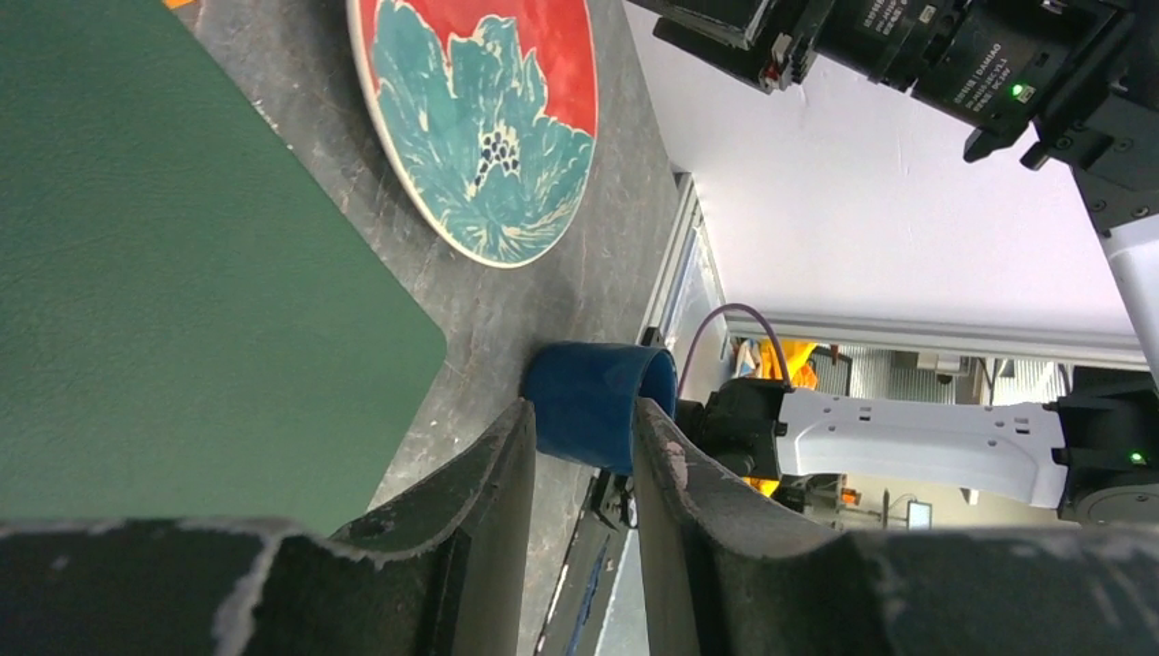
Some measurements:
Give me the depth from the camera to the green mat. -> Around 8 in.
